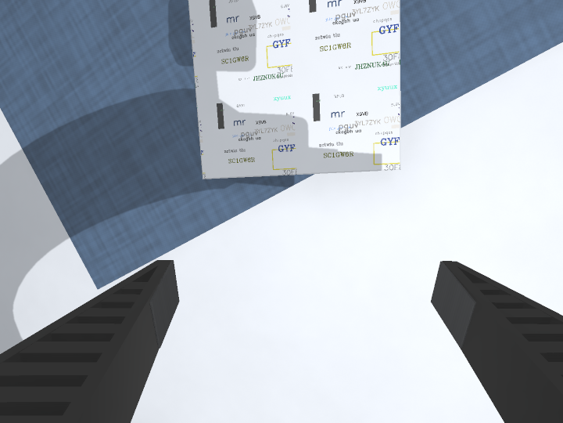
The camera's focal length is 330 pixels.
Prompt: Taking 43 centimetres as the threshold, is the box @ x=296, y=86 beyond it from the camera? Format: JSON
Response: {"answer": false}

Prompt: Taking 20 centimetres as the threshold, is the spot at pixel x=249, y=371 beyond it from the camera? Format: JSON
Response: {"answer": true}

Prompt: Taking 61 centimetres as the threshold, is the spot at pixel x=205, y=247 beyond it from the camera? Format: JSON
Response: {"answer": false}

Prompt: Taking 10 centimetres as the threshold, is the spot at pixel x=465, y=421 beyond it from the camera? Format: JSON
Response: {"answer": true}

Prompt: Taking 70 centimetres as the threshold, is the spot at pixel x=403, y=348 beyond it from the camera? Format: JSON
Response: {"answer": false}

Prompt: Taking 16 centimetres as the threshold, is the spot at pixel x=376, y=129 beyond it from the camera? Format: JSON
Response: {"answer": true}

